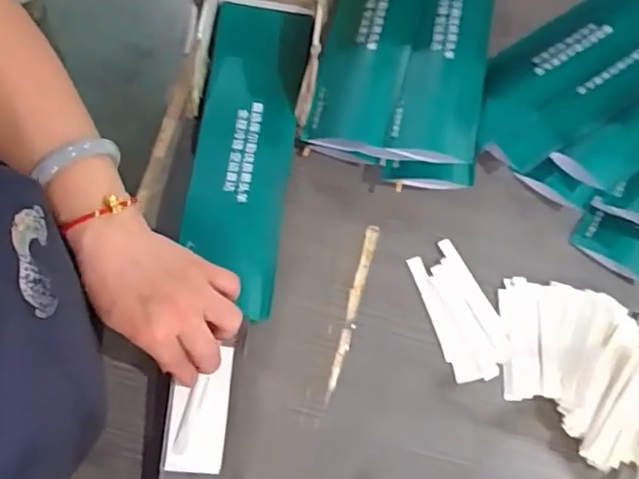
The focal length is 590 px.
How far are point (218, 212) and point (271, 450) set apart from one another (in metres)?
0.20

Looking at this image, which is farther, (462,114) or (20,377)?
(462,114)

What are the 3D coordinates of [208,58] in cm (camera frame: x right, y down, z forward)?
(-9.9, -16.1, 52.3)

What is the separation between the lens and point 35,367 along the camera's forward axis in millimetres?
331

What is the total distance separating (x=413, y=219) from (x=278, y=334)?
15.7 cm

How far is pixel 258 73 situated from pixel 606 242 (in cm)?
34.0

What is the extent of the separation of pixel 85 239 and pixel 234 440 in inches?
7.88

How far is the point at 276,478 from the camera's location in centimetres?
46.4

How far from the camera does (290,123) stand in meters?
0.52

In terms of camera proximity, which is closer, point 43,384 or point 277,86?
point 43,384

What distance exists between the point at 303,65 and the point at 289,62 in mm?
12

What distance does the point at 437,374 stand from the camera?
0.49 meters

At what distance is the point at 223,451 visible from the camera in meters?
0.46

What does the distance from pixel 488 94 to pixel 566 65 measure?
0.09 m

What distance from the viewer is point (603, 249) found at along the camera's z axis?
1.713 feet

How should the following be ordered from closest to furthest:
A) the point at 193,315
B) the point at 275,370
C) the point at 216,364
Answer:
the point at 193,315 < the point at 216,364 < the point at 275,370

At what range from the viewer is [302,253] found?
1.669 feet

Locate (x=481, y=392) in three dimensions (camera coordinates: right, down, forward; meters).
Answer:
(0.134, 0.127, 0.492)

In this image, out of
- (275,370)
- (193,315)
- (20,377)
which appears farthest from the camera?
(275,370)

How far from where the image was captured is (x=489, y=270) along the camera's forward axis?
534 mm

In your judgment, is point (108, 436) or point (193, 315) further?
point (108, 436)

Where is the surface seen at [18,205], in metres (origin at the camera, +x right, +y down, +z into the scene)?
(-0.163, -0.019, 0.315)

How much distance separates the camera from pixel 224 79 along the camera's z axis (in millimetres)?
518
